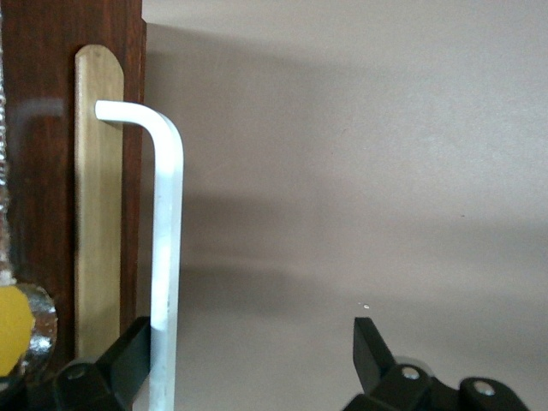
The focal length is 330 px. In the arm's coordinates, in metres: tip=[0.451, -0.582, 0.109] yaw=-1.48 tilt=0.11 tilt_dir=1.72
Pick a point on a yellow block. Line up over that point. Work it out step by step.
Yellow block: at (15, 316)
Where the gripper would land: (280, 268)
Gap right in the image ~ -0.078 m
Gap up in the image ~ 0.029 m, ignoring height (the point only appears below the landing spot because of the viewpoint)
Image right, in the arm's axes = (cos(yaw), sin(yaw)) = (cos(-1.48), sin(-1.48)) = (0.091, -0.996)
Image up, in the arm's axes = (-sin(yaw), cos(yaw)) = (0.996, 0.091)
Move = gap right * image right + gap up * image up = -0.078 * (0.091, -0.996) + 0.029 * (0.996, 0.091) = (0.022, 0.080) m
New position = tip + move = (0.451, -0.582) + (0.022, 0.080) = (0.473, -0.502) m
Distance to move = sqrt(0.022**2 + 0.080**2) = 0.083 m
Lined up before moving (within 0.02 m)? 0.083 >= 0.02, so no
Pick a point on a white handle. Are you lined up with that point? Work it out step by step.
White handle: at (121, 111)
Where the gripper would land: (280, 268)
Gap right in the image ~ -0.051 m
Gap up in the image ~ 0.106 m
Image right, in the arm's axes = (cos(yaw), sin(yaw)) = (cos(-1.48), sin(-1.48)) = (0.091, -0.996)
Image up, in the arm's axes = (-sin(yaw), cos(yaw)) = (0.996, 0.091)
Move = gap right * image right + gap up * image up = -0.051 * (0.091, -0.996) + 0.106 * (0.996, 0.091) = (0.101, 0.060) m
New position = tip + move = (0.451, -0.582) + (0.101, 0.060) = (0.552, -0.522) m
Distance to move = sqrt(0.101**2 + 0.060**2) = 0.117 m
Lined up (within 0.02 m)? 0.117 >= 0.02, so no
